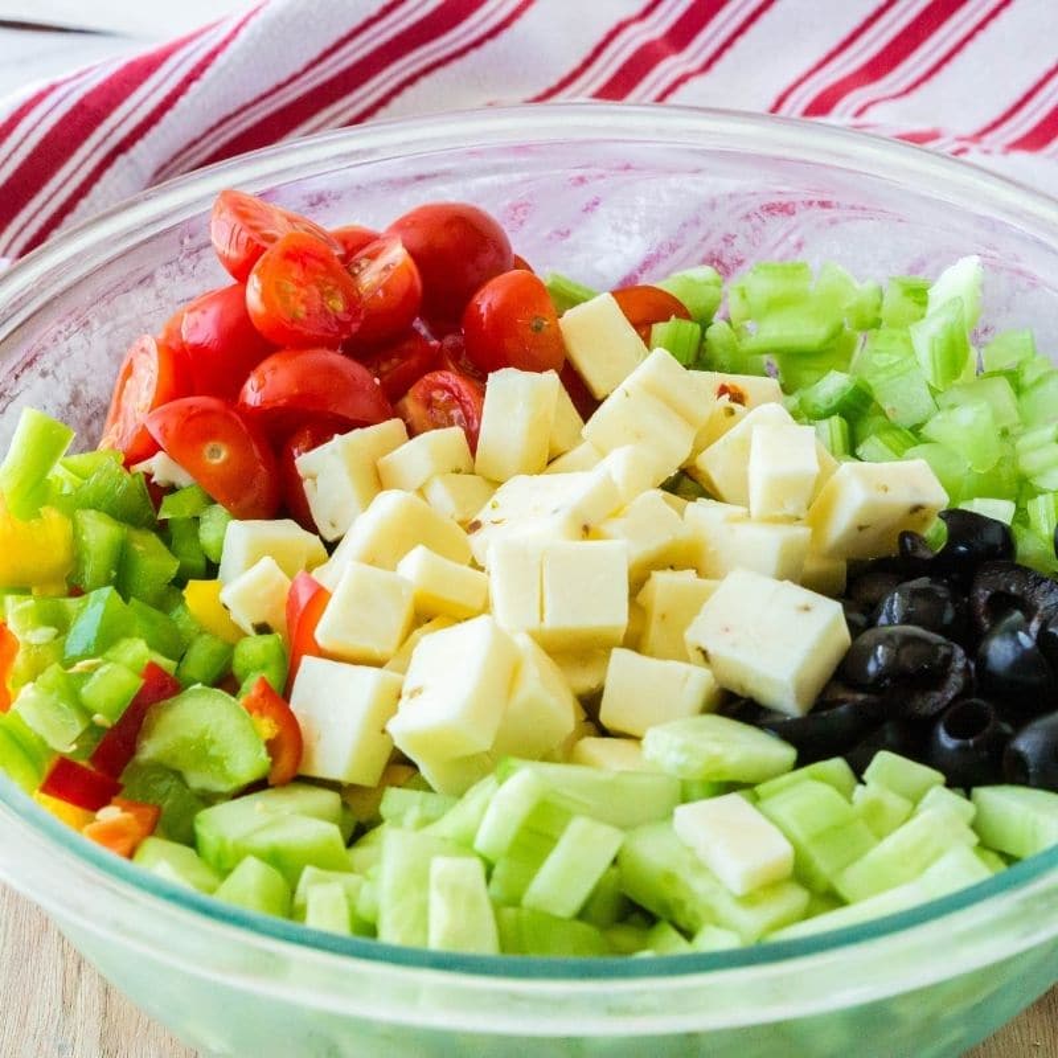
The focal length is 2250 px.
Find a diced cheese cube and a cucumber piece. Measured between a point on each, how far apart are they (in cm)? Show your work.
Diced cheese cube: at (770, 640), depth ≈ 31.4 cm
Cucumber piece: at (717, 750), depth ≈ 29.9 cm
Offset in the image plane ≈ 1.6 cm
Depth offset = 31.4 - 29.9 = 1.5 cm
Distance = √(offset in the image plane² + depth offset²) = √(1.6² + 1.5²) = 2.2 cm
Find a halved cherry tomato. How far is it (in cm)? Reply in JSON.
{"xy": [312, 392], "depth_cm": 35.4}
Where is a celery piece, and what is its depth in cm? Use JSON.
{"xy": [696, 291], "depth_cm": 40.4}
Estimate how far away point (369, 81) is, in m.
0.474
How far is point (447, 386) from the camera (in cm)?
37.0
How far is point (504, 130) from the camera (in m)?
0.420
